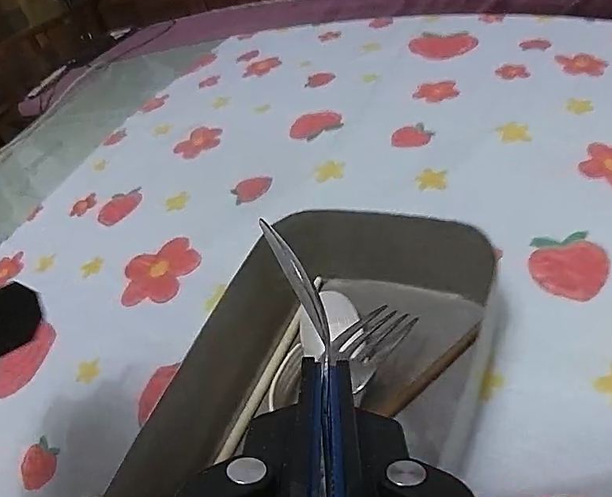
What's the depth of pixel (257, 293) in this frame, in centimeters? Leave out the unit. 25.4
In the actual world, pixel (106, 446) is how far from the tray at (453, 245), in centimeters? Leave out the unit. 22.3
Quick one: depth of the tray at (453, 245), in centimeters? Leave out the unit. 22.9
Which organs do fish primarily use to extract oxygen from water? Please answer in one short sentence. Fish primarily use their gills to extract oxygen from water.
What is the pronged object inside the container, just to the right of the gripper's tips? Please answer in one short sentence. It is a metal fork.
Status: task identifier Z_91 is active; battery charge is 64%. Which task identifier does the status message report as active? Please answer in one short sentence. The active task identifier is Z_91.
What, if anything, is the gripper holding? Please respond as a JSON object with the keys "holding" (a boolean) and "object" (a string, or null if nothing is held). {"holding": true, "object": "shiny metal utensil"}
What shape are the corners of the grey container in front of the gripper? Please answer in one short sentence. The corners of the container are rounded.
